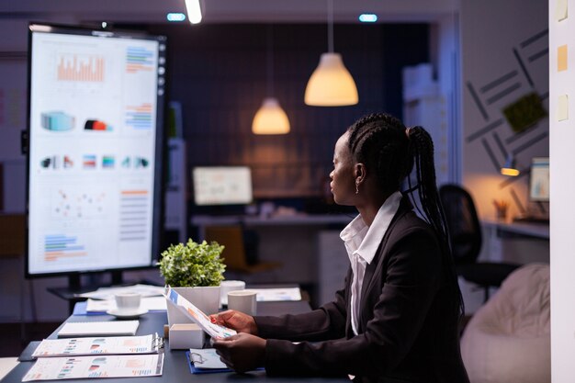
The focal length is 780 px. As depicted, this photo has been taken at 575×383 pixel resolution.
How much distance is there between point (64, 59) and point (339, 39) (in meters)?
6.66

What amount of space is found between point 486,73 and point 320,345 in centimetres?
546

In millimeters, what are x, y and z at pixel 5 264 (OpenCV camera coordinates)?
(-1879, 484, 5211)

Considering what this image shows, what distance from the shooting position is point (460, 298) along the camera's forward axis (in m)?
1.98

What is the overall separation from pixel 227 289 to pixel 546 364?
208 centimetres

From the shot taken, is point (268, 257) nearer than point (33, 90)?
No

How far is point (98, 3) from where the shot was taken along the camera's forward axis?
6371 mm

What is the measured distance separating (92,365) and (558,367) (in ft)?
5.12

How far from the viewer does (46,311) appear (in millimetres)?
5824

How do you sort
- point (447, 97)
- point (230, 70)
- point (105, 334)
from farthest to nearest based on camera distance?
point (230, 70) > point (447, 97) > point (105, 334)

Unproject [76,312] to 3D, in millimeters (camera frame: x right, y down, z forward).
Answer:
(-714, 410, 2643)

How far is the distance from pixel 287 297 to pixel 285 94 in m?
6.88

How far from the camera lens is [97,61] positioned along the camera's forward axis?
333cm

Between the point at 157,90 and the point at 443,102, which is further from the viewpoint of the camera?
the point at 443,102

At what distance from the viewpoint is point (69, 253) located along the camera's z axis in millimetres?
3338

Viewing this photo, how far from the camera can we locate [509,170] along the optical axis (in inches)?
270

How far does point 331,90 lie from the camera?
624cm

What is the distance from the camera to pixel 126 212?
3.45 metres

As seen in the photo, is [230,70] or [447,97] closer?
[447,97]

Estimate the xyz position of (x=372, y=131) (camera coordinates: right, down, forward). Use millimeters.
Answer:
(217, -152, 1990)

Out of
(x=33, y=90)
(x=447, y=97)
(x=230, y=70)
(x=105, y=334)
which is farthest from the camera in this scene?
(x=230, y=70)

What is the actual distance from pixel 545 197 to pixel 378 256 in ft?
16.2

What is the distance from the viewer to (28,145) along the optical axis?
10.5 ft
